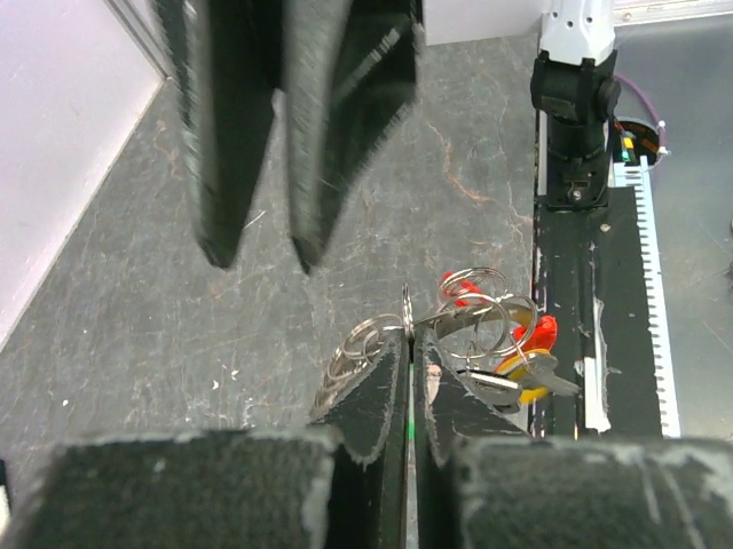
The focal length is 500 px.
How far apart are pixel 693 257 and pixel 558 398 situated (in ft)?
0.694

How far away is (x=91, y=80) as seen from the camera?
886mm

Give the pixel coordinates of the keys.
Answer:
(520, 364)

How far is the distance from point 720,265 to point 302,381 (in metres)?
0.457

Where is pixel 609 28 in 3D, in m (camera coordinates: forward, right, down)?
(0.454, 0.235, -0.239)

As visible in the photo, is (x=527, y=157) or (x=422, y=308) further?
(x=527, y=157)

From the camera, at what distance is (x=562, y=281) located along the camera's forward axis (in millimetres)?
517

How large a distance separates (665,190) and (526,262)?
185mm

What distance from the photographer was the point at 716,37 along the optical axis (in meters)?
0.641

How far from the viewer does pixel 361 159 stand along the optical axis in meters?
0.142

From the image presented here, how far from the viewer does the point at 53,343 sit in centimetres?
69.9

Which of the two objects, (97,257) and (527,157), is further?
(97,257)

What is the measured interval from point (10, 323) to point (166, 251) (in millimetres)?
240

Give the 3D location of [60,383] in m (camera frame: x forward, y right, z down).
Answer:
(0.656, -0.380, 0.137)

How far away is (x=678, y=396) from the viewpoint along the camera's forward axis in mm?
420

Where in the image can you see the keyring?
(357,349)

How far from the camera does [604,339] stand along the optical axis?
0.469 metres

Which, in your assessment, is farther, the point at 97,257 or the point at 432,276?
the point at 97,257

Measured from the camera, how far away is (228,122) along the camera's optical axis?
0.122 metres
